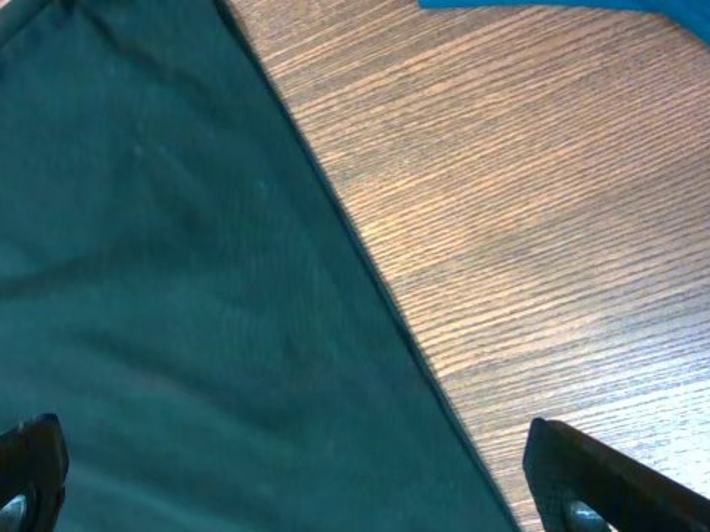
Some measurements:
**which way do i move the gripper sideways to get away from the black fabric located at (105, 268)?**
Right.

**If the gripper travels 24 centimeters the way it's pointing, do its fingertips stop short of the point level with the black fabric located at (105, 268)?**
No.

